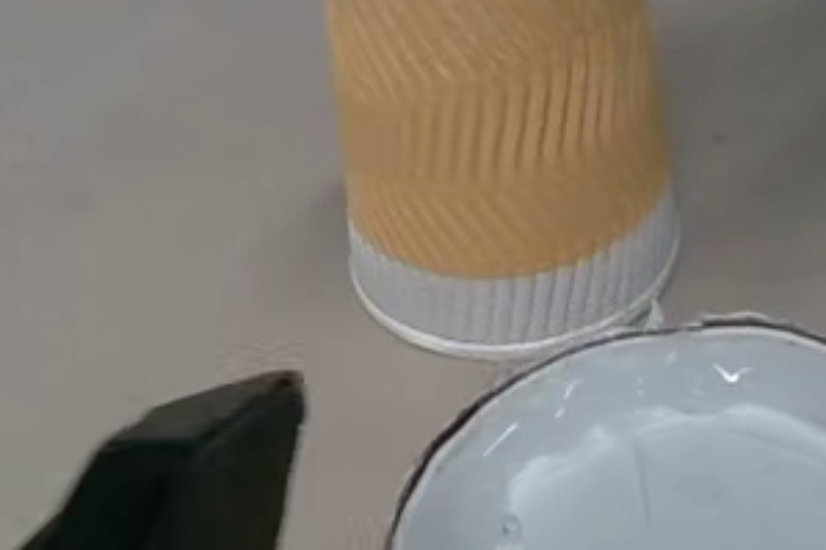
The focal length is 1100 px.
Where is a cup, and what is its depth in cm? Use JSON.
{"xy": [493, 42], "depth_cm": 17.9}
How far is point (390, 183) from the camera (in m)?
0.201
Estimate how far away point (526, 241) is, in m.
0.201
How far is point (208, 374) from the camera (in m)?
0.216
